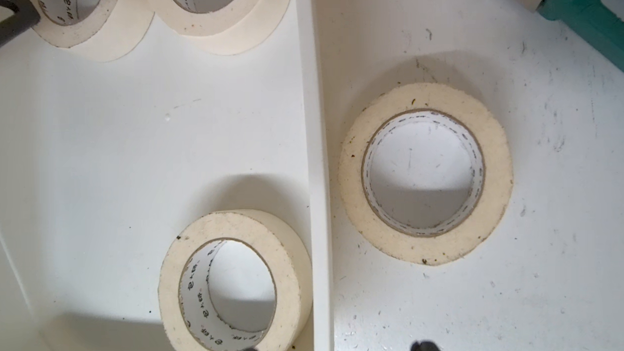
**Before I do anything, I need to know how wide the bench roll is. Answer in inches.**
4.4

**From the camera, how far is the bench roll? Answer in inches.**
8.8

